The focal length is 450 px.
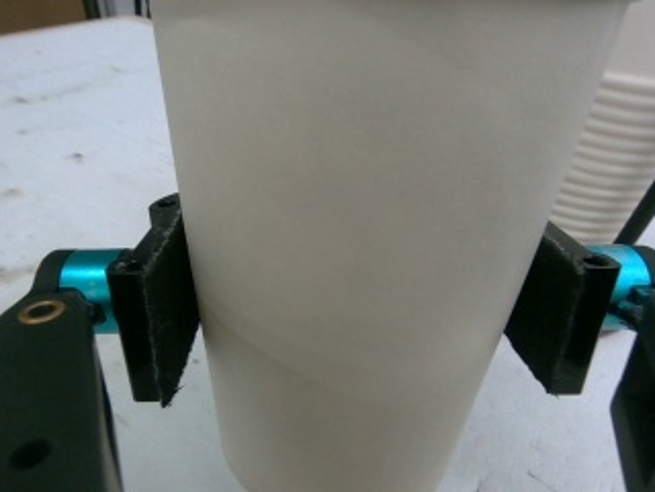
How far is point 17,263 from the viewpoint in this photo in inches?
8.02

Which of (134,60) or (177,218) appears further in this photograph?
(134,60)

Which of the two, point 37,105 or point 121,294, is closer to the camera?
point 121,294

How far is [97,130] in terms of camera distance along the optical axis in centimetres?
31.6

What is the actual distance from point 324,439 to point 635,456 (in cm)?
5.0

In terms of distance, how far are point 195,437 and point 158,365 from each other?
0.081 meters

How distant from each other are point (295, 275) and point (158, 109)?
0.340 metres

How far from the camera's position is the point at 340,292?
0.064m

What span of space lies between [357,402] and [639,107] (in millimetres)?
144

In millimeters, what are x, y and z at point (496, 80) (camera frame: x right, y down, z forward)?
(18, -18, 49)

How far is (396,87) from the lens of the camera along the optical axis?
4.8 cm

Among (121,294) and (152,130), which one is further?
(152,130)

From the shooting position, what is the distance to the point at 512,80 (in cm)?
5.0

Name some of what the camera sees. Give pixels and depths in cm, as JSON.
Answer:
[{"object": "cup", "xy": [365, 234], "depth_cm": 5.8}]

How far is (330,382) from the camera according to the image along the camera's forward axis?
7.5 cm

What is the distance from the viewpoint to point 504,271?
70 mm

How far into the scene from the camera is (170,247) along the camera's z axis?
8.3 centimetres

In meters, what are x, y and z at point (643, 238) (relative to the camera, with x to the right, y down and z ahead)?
(0.183, -0.004, 0.266)
